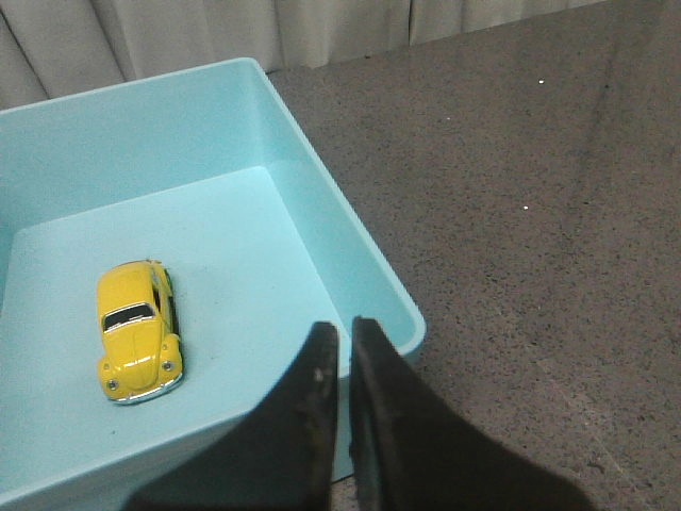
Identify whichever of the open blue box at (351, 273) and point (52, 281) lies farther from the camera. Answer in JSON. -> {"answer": "point (52, 281)"}
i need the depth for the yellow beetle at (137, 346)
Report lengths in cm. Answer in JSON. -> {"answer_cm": 30.6}
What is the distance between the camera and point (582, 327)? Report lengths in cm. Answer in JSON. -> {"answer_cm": 33.1}
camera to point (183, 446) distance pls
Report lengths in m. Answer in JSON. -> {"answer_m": 0.189}
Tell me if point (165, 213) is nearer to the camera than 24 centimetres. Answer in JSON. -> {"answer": false}
